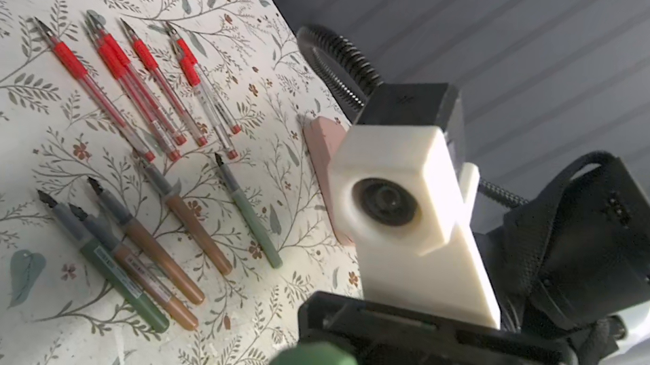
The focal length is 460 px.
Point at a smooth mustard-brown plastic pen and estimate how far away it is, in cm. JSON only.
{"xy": [113, 205], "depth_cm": 33.4}
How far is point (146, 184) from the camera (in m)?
0.375
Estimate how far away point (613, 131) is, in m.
0.689
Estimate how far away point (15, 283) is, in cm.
26.6
